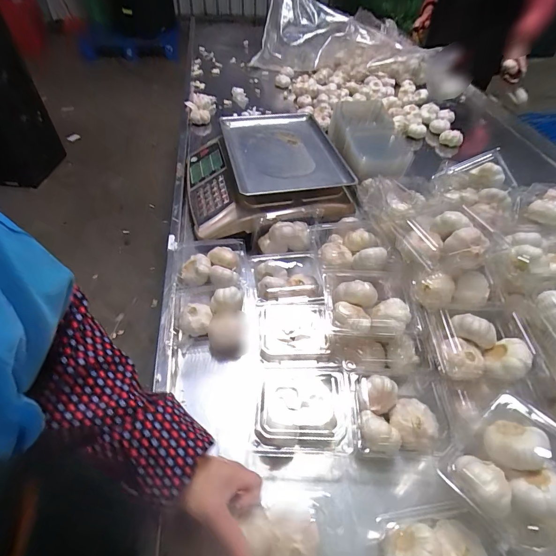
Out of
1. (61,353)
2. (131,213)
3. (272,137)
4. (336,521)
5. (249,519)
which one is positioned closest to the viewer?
(61,353)

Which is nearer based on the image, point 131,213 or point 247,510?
point 247,510

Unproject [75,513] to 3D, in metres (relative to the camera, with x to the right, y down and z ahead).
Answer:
(-0.293, 0.341, 0.493)

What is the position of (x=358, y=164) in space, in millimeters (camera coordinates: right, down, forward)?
(204, -288, 865)

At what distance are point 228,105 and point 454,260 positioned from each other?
0.974 meters

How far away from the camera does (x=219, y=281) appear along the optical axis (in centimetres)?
58.6

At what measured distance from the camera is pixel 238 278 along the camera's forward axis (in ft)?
1.965

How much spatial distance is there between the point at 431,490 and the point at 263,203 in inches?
21.28

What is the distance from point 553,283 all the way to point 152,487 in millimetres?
539

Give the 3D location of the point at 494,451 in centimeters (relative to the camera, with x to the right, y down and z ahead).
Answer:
(24.5, 19.6, 38.4)

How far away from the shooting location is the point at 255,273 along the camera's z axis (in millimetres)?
623

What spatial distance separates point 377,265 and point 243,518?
0.394 meters

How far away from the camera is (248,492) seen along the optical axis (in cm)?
36.6

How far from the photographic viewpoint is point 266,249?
689 millimetres

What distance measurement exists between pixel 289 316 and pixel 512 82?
4.853 ft

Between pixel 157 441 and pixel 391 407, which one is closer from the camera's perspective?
pixel 157 441

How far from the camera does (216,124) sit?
1.075 metres

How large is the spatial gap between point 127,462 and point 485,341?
1.493ft

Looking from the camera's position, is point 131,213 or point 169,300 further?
point 131,213

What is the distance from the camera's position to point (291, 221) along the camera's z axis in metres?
0.680

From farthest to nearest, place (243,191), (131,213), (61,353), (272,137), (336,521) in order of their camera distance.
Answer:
1. (131,213)
2. (272,137)
3. (243,191)
4. (336,521)
5. (61,353)

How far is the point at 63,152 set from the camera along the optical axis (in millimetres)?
2214

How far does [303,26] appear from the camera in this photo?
4.100 feet
